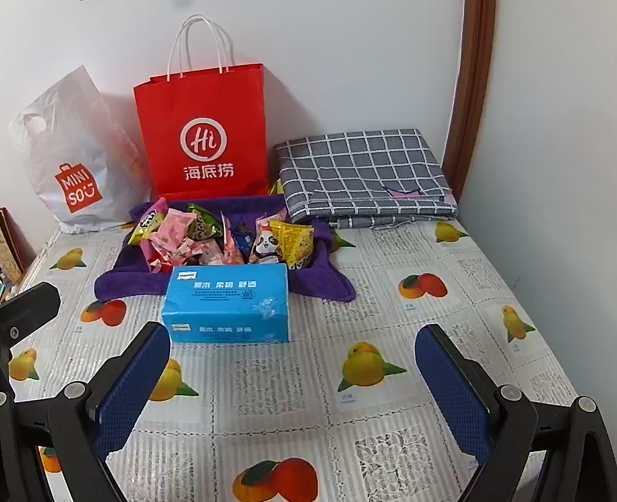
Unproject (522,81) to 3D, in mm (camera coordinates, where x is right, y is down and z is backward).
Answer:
(439, -333, -448)

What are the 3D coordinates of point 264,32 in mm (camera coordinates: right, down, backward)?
(-81, -419, -486)

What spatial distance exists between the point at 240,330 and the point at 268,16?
0.550 m

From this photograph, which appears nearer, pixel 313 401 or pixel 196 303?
pixel 313 401

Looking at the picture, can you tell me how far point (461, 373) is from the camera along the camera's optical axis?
0.267ft

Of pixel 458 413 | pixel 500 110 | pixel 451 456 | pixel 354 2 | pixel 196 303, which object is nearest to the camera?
pixel 458 413

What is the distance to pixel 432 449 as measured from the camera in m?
0.267

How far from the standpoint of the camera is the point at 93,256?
1.592ft

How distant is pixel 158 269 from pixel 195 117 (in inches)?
10.45

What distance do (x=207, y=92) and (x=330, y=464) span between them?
553mm

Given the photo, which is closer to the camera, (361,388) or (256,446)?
(256,446)

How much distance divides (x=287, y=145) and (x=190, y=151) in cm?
21.9

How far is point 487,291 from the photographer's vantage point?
0.440 metres

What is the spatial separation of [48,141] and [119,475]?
0.530 metres

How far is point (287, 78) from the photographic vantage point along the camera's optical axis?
562 millimetres

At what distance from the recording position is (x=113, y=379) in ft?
0.234

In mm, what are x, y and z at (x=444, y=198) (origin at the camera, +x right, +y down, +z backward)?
(279, -104, -588)

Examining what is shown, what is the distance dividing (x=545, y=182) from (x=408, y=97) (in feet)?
1.174

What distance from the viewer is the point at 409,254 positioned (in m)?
0.518

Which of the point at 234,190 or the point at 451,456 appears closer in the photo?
the point at 451,456

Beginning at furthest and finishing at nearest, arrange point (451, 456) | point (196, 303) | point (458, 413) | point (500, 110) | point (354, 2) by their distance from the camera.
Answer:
point (500, 110) → point (354, 2) → point (196, 303) → point (451, 456) → point (458, 413)

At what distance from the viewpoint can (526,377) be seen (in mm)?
318

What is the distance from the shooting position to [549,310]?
0.480m
